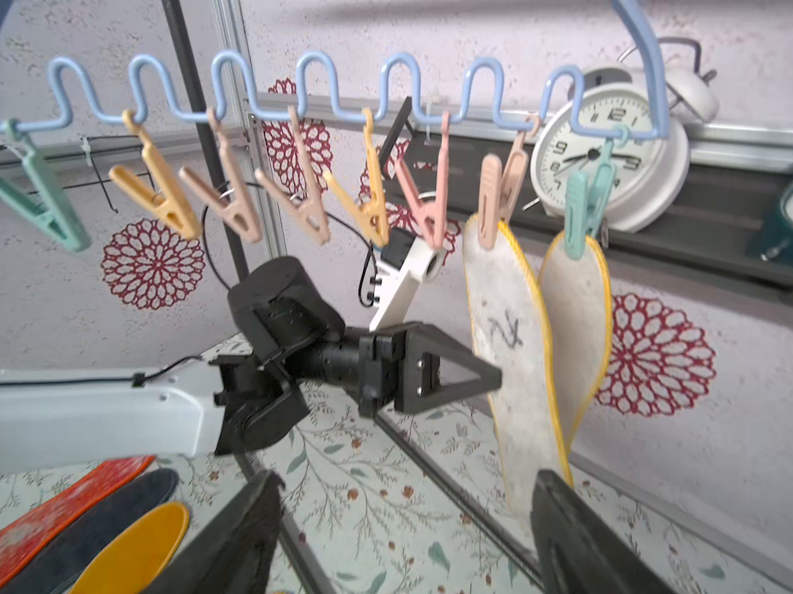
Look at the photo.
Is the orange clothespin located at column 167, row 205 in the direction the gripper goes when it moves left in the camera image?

Yes.

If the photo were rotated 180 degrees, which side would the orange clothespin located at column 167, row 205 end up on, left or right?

Right.

